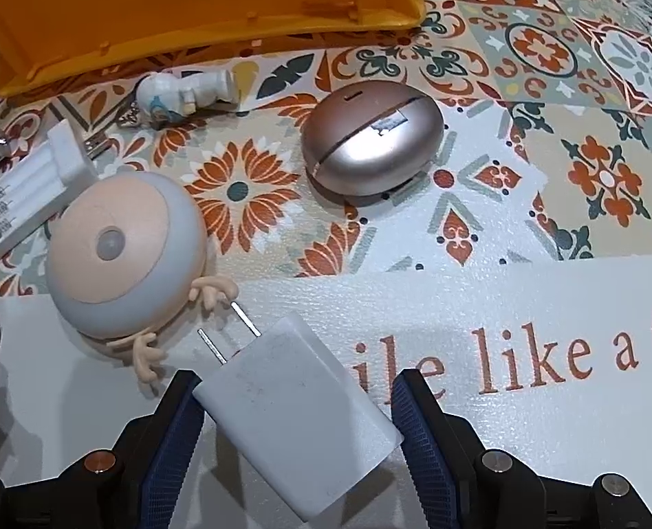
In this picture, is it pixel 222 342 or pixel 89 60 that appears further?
pixel 89 60

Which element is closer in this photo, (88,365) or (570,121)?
(88,365)

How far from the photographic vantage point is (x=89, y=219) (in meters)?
0.143

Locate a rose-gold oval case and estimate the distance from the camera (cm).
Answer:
(369, 147), 15.6 cm

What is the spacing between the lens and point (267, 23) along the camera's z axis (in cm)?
20.9

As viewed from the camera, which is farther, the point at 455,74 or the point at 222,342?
the point at 455,74

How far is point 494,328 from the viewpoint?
154mm

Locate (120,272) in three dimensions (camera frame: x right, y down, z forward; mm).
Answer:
(-71, 3, 136)

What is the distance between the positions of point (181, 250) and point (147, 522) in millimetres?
99

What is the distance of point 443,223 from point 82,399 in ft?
0.553

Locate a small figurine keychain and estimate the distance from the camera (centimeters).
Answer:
(188, 91), 17.9 centimeters

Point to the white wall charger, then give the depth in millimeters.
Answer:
(302, 418), 100 millimeters

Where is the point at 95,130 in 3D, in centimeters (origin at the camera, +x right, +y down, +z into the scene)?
(-12.9, -7.7, 20.7)

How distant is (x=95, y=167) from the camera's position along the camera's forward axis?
0.195 meters

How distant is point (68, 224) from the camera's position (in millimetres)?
145

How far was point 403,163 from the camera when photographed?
0.158m

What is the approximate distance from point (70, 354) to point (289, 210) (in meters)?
0.115

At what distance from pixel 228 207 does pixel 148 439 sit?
0.118 m

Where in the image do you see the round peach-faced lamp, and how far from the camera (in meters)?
(122, 259), 0.137 meters

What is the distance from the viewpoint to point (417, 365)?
0.494 feet

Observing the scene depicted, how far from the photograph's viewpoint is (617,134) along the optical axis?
0.628 ft
